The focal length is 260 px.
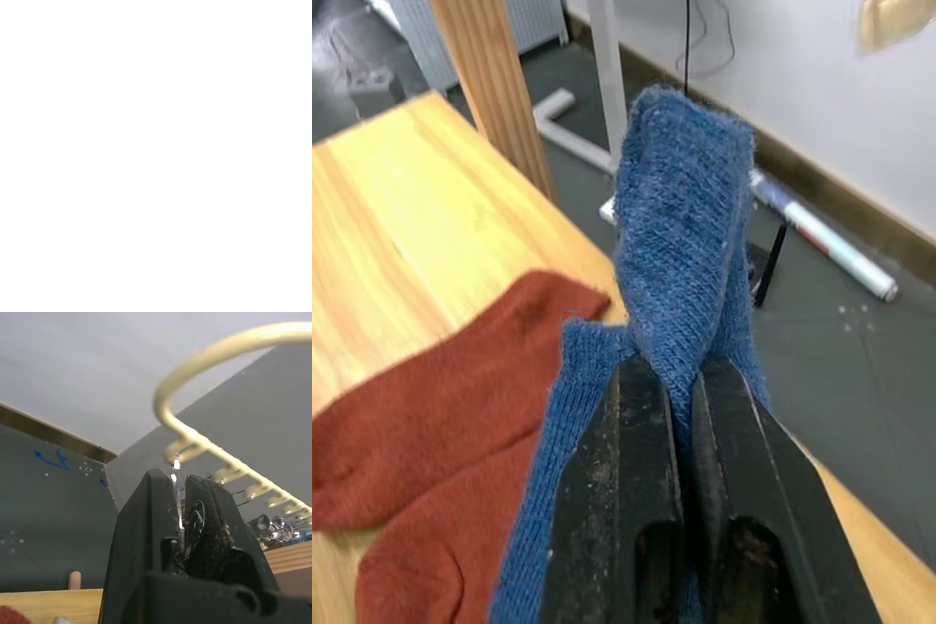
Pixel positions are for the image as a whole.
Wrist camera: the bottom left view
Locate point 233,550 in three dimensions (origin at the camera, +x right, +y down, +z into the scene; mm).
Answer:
(19, 20, 62)

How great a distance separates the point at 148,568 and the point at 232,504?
0.108 feet

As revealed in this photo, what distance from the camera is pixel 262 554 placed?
0.210 feet

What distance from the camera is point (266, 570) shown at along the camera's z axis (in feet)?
0.198

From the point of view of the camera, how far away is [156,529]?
0.208 feet

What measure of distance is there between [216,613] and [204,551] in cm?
2.2

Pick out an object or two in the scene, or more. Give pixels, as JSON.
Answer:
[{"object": "clip", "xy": [178, 507]}]

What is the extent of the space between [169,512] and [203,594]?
2.4 cm

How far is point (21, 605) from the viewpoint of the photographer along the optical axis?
0.322 m

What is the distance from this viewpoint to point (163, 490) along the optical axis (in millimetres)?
75

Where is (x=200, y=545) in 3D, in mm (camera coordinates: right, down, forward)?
(12, 21, 70)

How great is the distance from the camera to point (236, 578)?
6.3cm

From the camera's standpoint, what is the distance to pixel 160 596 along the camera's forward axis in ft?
0.152

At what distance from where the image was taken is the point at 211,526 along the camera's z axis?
7.0 centimetres
